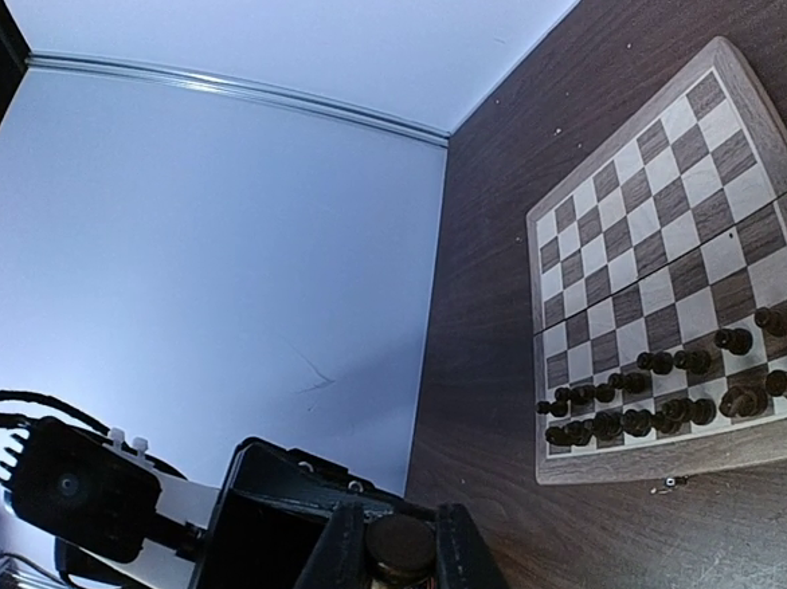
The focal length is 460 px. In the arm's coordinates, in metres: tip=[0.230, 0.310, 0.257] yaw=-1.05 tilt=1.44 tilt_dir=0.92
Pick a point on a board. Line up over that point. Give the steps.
Board: pixel (654, 234)
Going straight down, the gripper lands: right of the picture
Gap right in the picture ≈ -0.028 m
Gap up in the picture ≈ 0.205 m
Picture right, in the arm's axes = (cos(yaw), sin(yaw)) = (cos(-1.05), sin(-1.05)) = (0.498, -0.867)
Picture up, in the arm's axes = (-sin(yaw), cos(yaw)) = (0.867, 0.498)
Move = gap right × picture right + gap up × picture up = -0.028 × (0.498, -0.867) + 0.205 × (0.867, 0.498) = (0.164, 0.126) m
New position = tip + move = (0.230, 0.310) + (0.164, 0.126) = (0.394, 0.436) m
Length of the move = √(0.164² + 0.126²) = 0.207 m
Already lined up (within 0.02 m)? 0.207 ≥ 0.02, so no
